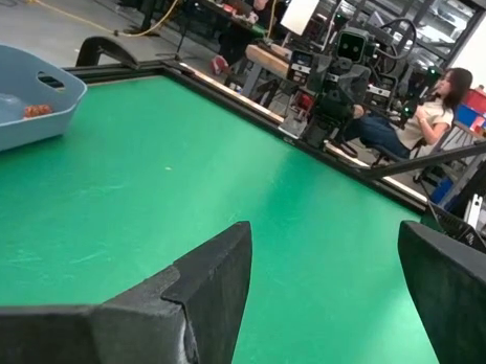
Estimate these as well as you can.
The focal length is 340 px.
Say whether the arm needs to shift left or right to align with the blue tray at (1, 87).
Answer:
Left
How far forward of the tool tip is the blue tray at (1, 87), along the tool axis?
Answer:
27.8 centimetres
